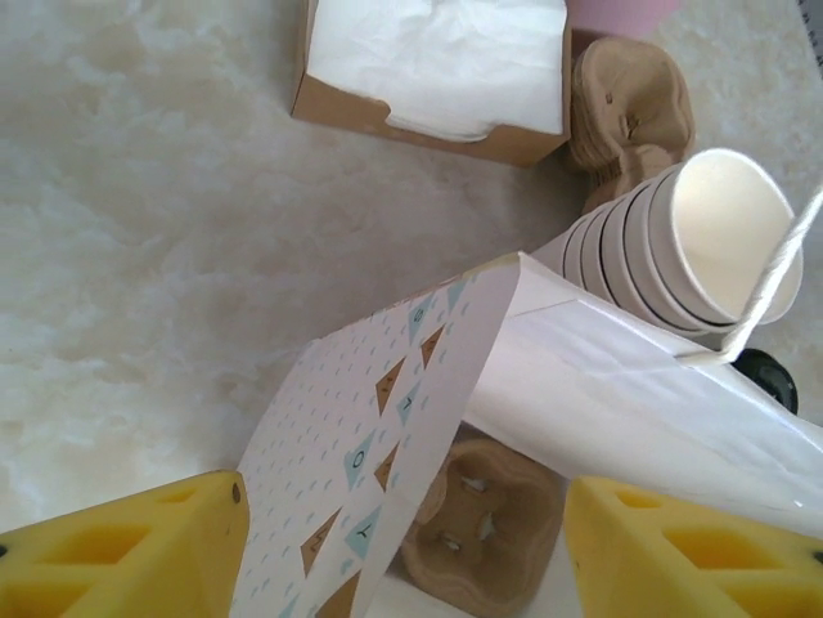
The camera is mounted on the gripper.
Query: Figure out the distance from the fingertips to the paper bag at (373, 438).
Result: 45 mm
